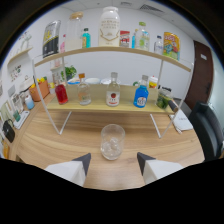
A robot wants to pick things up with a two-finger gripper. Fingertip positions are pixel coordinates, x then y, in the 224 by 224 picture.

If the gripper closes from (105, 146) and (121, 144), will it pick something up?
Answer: No

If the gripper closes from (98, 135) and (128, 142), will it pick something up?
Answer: Yes

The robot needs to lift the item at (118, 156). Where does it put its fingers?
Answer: [[98, 137], [128, 140]]

